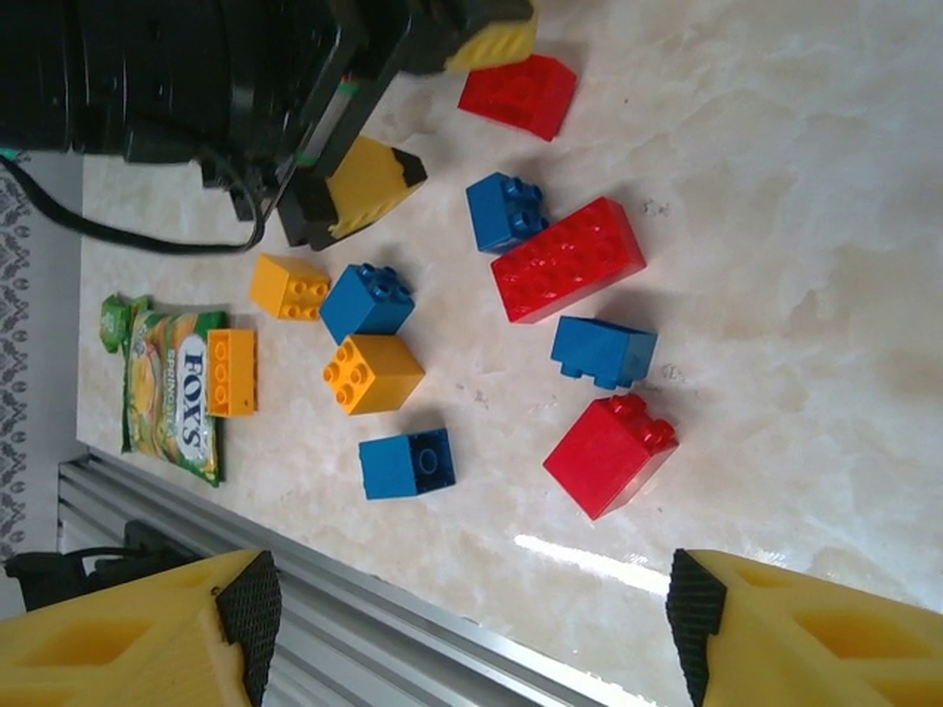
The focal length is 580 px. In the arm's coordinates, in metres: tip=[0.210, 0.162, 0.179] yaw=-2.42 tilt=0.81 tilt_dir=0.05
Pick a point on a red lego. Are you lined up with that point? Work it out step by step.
Red lego: at (610, 452)
Where the gripper would land if it went straight down: (748, 455)
Gap right in the image ≈ -0.043 m
Gap up in the image ≈ 0.001 m
Image right, in the arm's axes = (cos(yaw), sin(yaw)) = (cos(-2.42), sin(-2.42)) = (-0.751, -0.661)
Image up, in the arm's axes = (-sin(yaw), cos(yaw)) = (0.661, -0.751)
Move = gap right × image right + gap up × image up = -0.043 × (-0.751, -0.661) + 0.001 × (0.661, -0.751) = (0.033, 0.028) m
Goal = tip + move = (0.210, 0.162) + (0.033, 0.028) = (0.243, 0.190) m
Distance to move = √(0.033² + 0.028²) = 0.043 m
Lined up (within 0.02 m)? 0.043 ≥ 0.02, so no
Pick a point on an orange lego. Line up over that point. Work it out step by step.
Orange lego: at (232, 371)
Where the gripper would land if it went straight down: (748, 455)
Gap right in the image ≈ -0.341 m
Gap up in the image ≈ 0.031 m
Image right, in the arm's axes = (cos(yaw), sin(yaw)) = (cos(-2.42), sin(-2.42)) = (-0.751, -0.661)
Image up, in the arm's axes = (-sin(yaw), cos(yaw)) = (0.661, -0.751)
Move = gap right × image right + gap up × image up = -0.341 × (-0.751, -0.661) + 0.031 × (0.661, -0.751) = (0.277, 0.202) m
Goal = tip + move = (0.210, 0.162) + (0.277, 0.202) = (0.487, 0.364) m
Distance to move = √(0.277² + 0.202²) = 0.343 m
Already lined up (within 0.02 m)? 0.343 ≥ 0.02, so no
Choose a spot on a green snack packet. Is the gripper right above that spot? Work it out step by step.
Green snack packet: at (174, 391)
Where the gripper would land if it went straight down: (748, 455)
Gap right in the image ≈ -0.421 m
Gap up in the image ≈ 0.016 m
Image right, in the arm's axes = (cos(yaw), sin(yaw)) = (cos(-2.42), sin(-2.42)) = (-0.751, -0.661)
Image up, in the arm's axes = (-sin(yaw), cos(yaw)) = (0.661, -0.751)
Move = gap right × image right + gap up × image up = -0.421 × (-0.751, -0.661) + 0.016 × (0.661, -0.751) = (0.327, 0.266) m
Goal = tip + move = (0.210, 0.162) + (0.327, 0.266) = (0.537, 0.428) m
Distance to move = √(0.327² + 0.266²) = 0.422 m
Lined up (within 0.02 m)? 0.422 ≥ 0.02, so no
